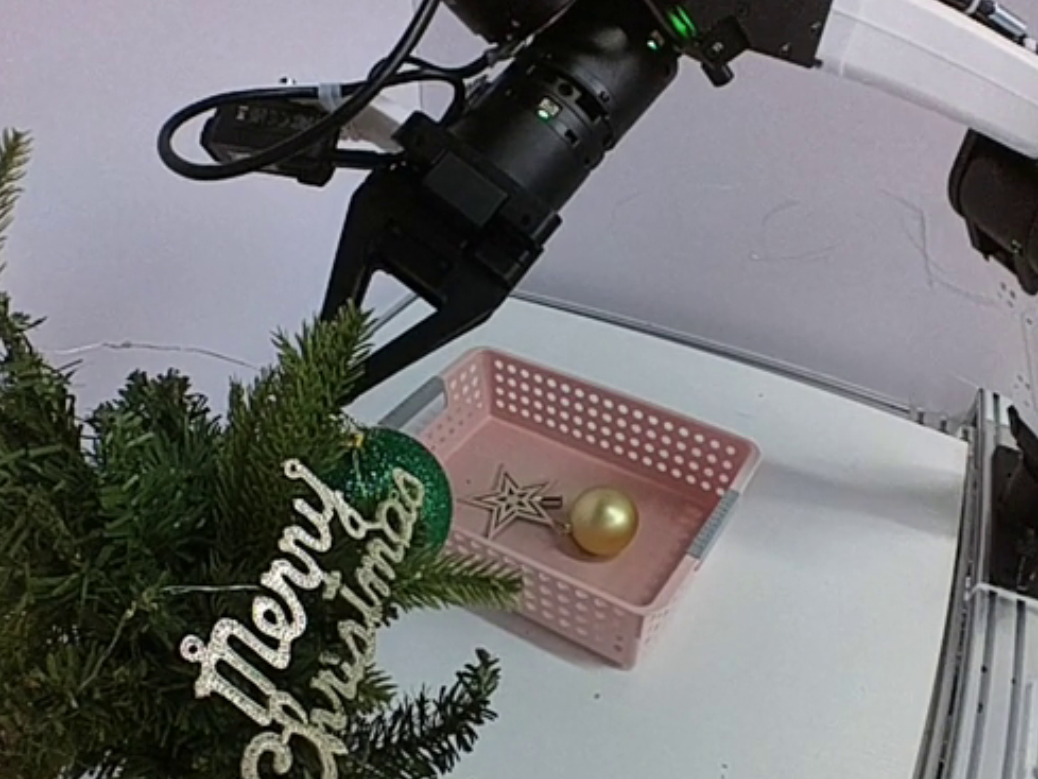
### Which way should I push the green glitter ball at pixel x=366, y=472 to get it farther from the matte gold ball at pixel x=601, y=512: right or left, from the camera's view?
left

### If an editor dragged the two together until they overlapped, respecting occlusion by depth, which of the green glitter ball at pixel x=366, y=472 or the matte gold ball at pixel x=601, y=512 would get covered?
the matte gold ball

